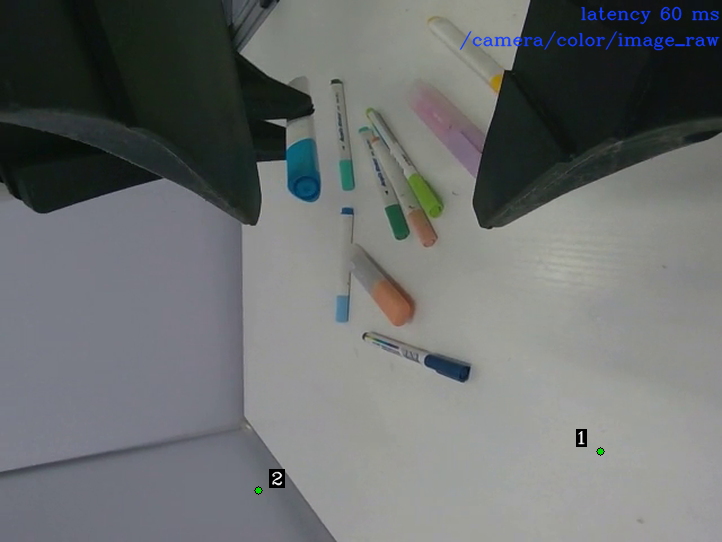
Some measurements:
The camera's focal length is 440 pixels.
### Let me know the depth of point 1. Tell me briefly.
The camera is separated from point 1 by 23.2 centimeters.

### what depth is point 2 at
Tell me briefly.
In camera coordinates, point 2 has a depth of 70.6 centimeters.

